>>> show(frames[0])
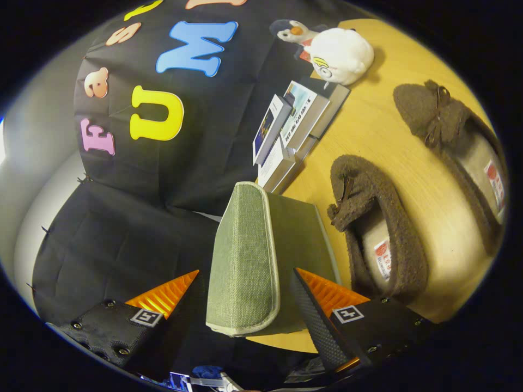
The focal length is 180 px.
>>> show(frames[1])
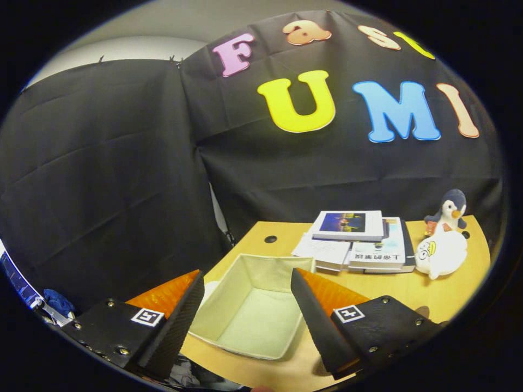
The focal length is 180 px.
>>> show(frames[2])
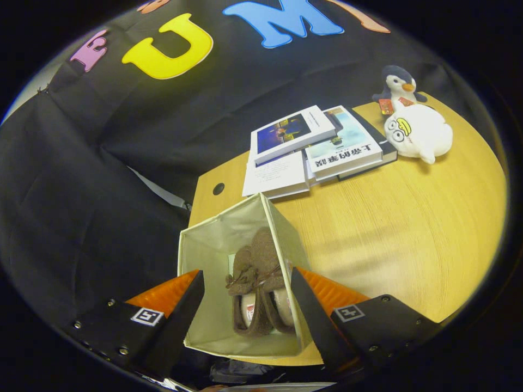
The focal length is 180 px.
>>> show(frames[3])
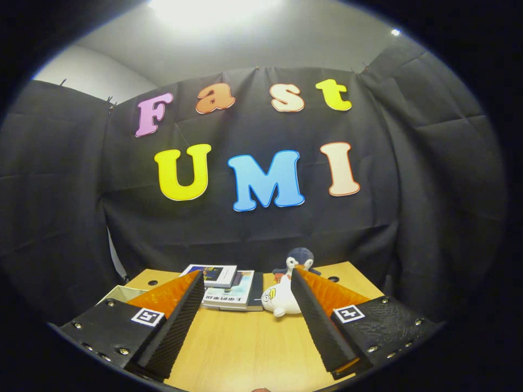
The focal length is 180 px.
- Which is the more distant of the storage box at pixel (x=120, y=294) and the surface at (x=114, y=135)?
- The surface at (x=114, y=135)
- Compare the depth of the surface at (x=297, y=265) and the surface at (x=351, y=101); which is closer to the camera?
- The surface at (x=297, y=265)
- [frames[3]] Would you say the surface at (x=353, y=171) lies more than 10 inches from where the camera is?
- Yes
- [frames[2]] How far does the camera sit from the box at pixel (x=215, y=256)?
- 14.0 inches
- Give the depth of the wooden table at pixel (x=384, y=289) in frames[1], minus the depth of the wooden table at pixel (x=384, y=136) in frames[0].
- 4.5 inches
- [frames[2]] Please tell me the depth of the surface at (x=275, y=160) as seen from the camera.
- 18.1 inches
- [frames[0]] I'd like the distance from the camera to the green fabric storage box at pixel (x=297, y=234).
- 10.5 inches
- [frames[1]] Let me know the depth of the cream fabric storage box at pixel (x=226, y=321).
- 12.8 inches
